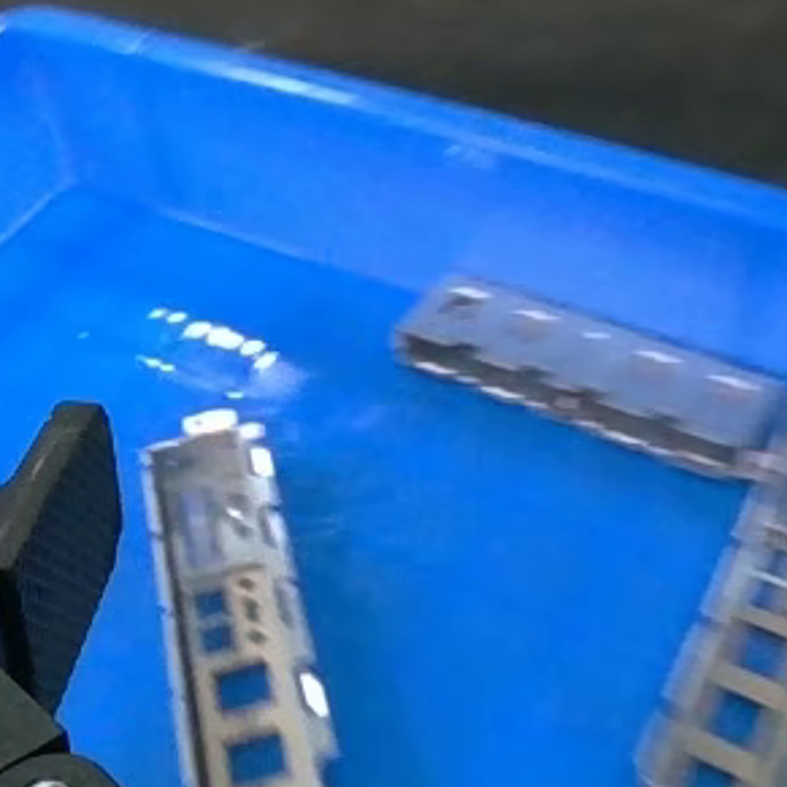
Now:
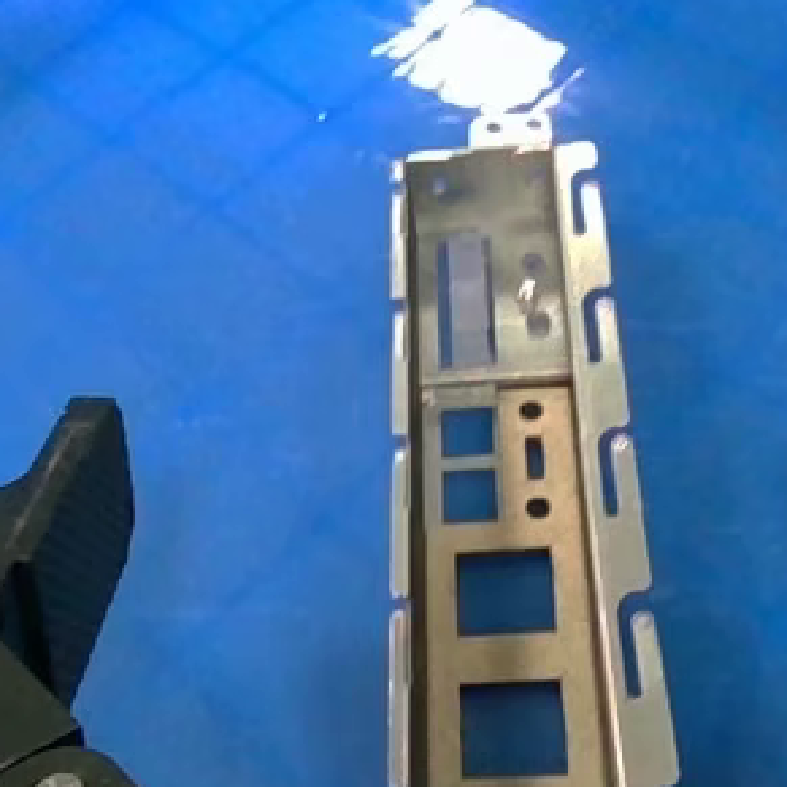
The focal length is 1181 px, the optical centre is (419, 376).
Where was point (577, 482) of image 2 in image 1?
[277, 617]
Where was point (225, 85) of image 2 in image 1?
[27, 413]
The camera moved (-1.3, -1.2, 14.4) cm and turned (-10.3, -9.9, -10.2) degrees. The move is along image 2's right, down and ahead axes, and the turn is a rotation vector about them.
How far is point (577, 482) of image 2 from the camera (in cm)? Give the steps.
Same point in image 1: (277, 617)
Lens distortion: small
With the camera's turn undone = (277, 617) rotated by (10.3, 9.9, 10.2) degrees = (461, 391)
Disparity in x = 461 - 577 = -116 px
Pixels from centre = 461 - 419 = 42 px
Depth = (focal length * move right - pixels from centre * move ahead) / disparity = (1181 * (-1.3) - 42 * 14.4) / (-116) = (-1535.3 - 604.8) / (-116) = -2140.1 / (-116) = 18.4 cm
